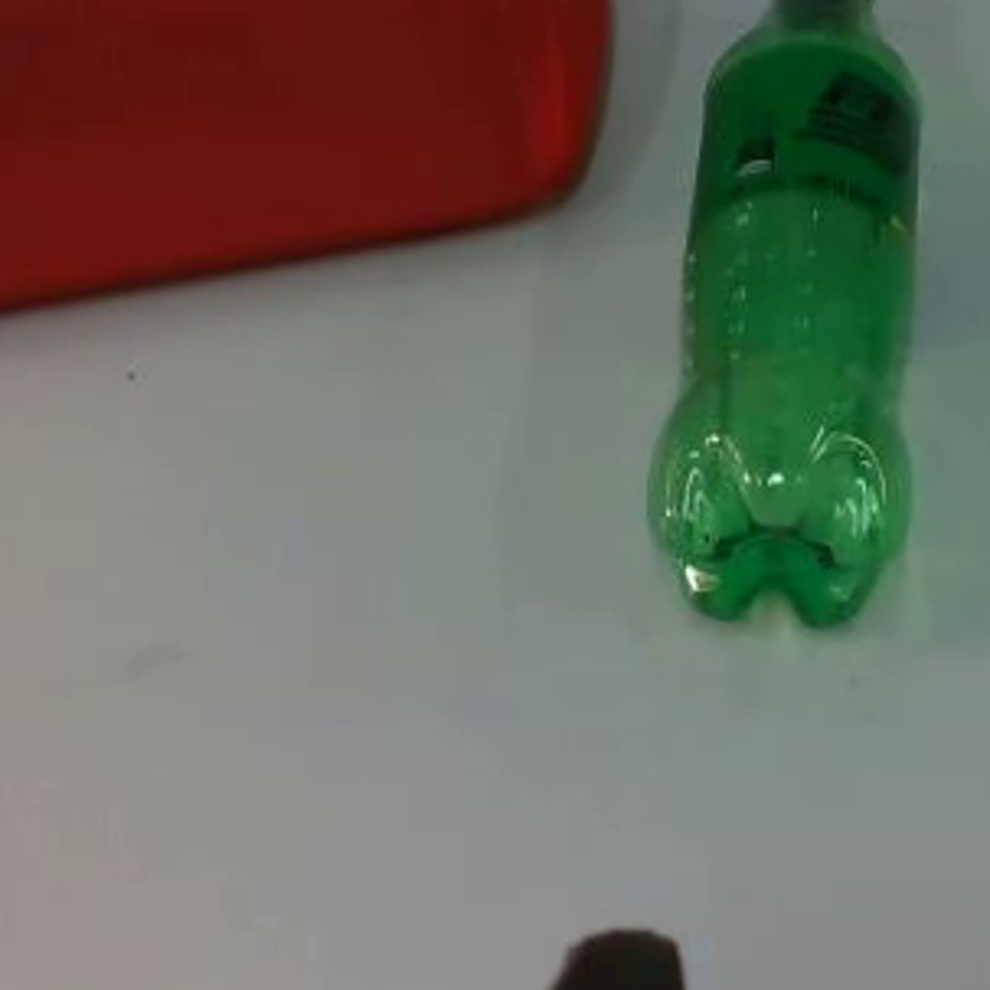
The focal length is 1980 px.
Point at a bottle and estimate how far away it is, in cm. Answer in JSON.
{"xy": [782, 462], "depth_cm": 45.4}
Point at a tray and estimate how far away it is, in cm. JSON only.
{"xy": [230, 21], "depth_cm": 65.3}
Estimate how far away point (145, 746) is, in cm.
47.4
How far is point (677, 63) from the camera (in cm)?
63.1
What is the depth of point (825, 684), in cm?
47.4
